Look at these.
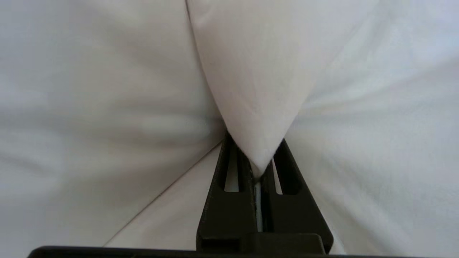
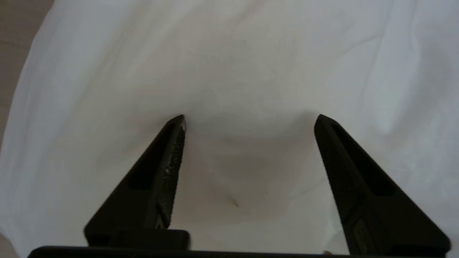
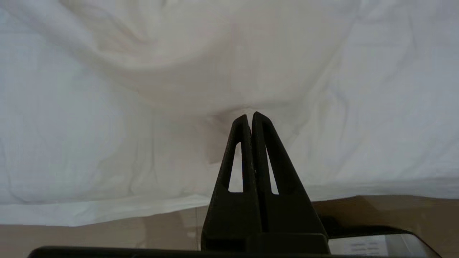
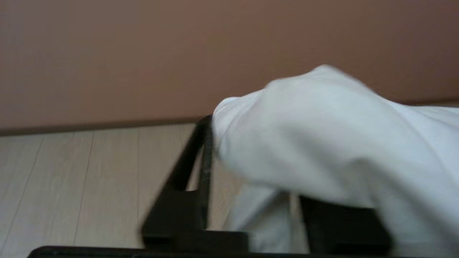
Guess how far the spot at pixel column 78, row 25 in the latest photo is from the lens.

739 mm

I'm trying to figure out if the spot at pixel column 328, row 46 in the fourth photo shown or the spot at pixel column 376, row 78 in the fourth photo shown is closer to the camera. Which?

the spot at pixel column 328, row 46 in the fourth photo shown

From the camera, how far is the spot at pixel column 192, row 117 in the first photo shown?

140 mm

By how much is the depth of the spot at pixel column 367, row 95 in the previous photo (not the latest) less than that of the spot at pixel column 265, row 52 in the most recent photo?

786 mm

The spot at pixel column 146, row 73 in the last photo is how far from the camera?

921 mm

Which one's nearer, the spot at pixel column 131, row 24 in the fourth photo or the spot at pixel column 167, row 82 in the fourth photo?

the spot at pixel column 131, row 24 in the fourth photo

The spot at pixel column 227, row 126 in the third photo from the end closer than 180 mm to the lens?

yes

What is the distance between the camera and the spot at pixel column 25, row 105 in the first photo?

131 mm

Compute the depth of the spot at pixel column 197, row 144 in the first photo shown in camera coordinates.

145 mm

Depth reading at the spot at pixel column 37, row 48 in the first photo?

128 mm

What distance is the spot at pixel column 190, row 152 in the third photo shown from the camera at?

205 mm

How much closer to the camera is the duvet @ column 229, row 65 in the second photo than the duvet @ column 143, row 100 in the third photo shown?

60 mm

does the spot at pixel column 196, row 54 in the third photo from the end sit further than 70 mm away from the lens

yes

